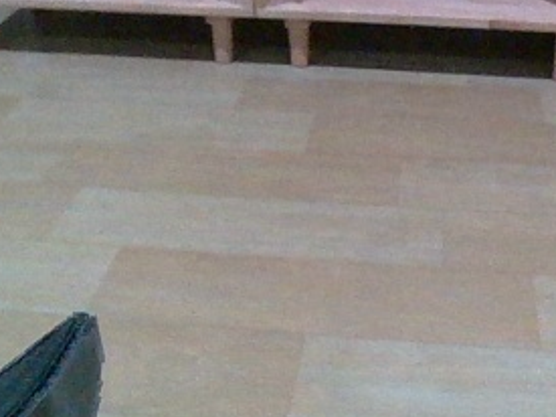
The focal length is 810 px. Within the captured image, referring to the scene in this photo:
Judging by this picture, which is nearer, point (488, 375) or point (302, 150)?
point (488, 375)

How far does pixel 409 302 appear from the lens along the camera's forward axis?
2.884 ft

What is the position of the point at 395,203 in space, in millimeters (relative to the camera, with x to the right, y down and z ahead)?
(151, -7, 1024)

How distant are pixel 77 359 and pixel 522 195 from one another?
3.239ft

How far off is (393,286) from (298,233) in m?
0.14

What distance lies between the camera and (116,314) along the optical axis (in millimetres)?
889

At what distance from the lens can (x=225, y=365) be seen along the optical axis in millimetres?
821

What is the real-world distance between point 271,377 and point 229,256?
0.20m

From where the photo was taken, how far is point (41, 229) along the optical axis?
1.01 meters

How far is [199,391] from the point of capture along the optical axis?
796 mm

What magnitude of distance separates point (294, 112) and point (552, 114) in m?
0.39

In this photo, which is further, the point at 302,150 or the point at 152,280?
the point at 302,150

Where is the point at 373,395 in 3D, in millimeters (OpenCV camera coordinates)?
(92, 179, 779)

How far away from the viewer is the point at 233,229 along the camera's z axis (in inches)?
39.17

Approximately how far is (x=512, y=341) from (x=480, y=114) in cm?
46.4

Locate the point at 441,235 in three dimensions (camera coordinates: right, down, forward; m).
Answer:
(0.199, 0.033, 0.968)

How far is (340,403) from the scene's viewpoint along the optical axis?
0.77 metres

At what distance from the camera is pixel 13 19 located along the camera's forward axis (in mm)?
1521

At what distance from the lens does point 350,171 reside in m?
1.08

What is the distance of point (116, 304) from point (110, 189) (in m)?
0.22
